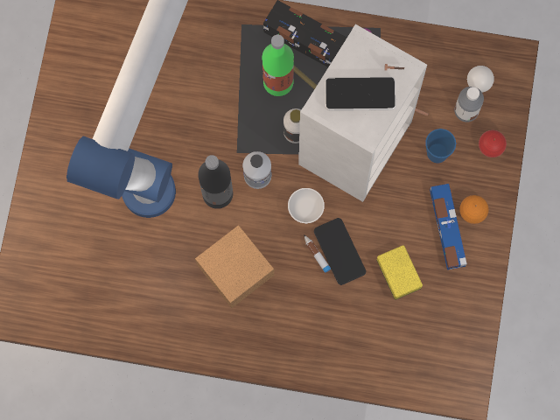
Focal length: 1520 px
- need distance the bottle at (x=277, y=66) to the spot at (x=303, y=221)
[A] 0.4 m
[B] 0.8 m
- [A]
- What's the distance to the phone at (x=360, y=94) from the camera position?
[A] 3.3 m
[B] 5.5 m
[C] 2.0 m
- [A]
- Please tell me the depth of the spot at (x=139, y=159) as seen from the camera.
[A] 3.4 m
[B] 1.9 m
- [A]
